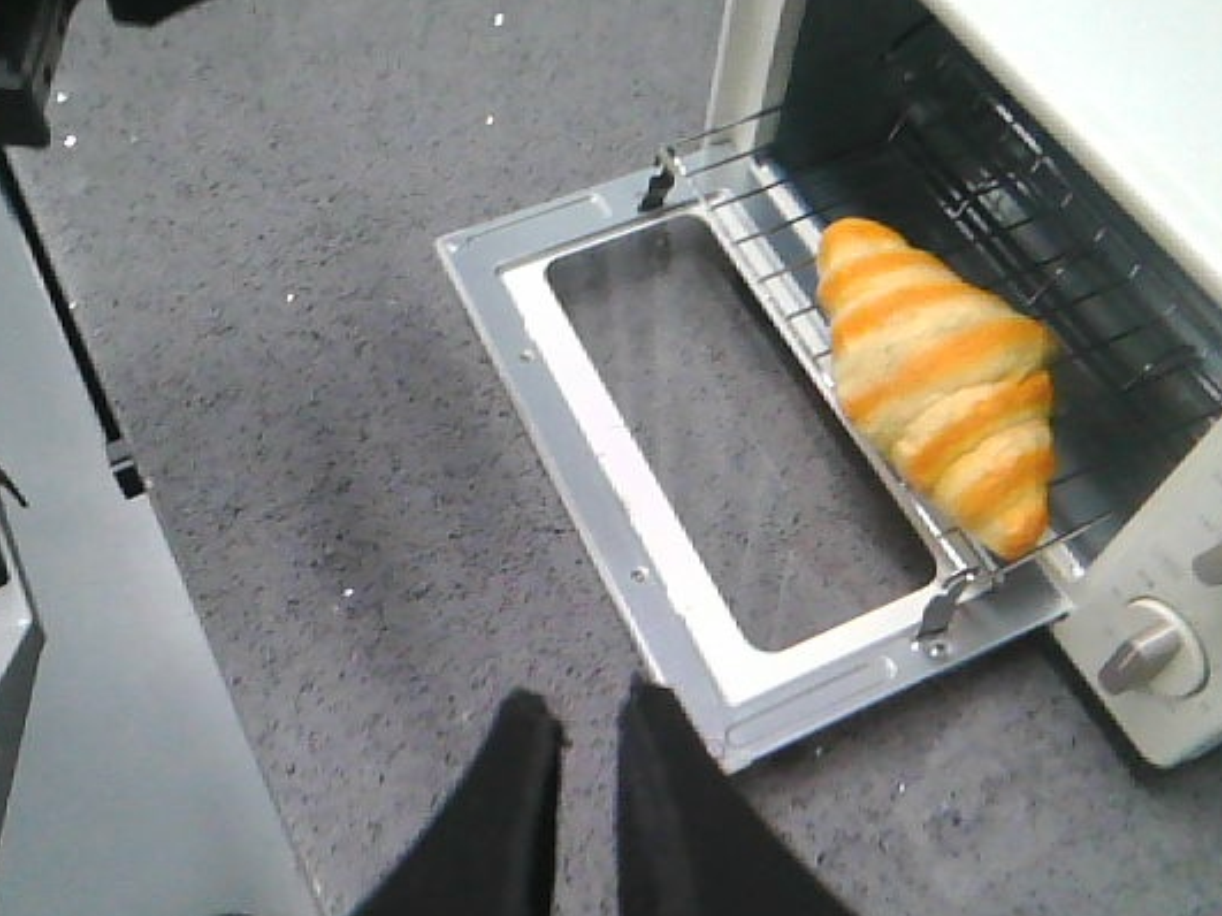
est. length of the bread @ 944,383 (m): 0.117
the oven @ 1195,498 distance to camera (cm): 35.5
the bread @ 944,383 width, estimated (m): 0.071
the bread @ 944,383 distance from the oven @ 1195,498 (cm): 8.9
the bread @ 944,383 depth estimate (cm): 40.3
